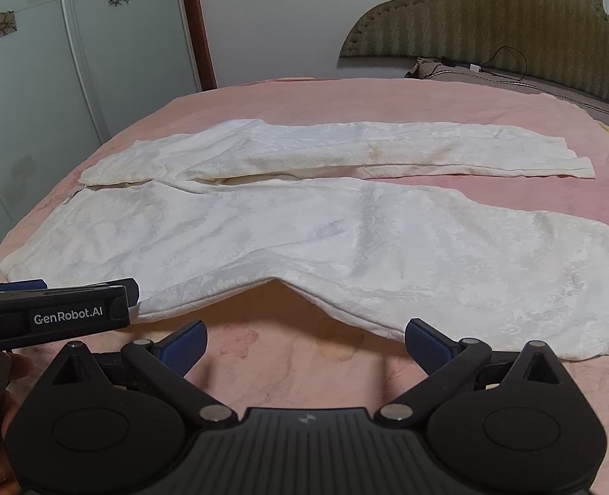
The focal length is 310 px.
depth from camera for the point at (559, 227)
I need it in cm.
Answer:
about 24.1 cm
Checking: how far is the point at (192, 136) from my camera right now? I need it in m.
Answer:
about 0.462 m
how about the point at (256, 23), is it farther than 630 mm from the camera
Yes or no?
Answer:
yes
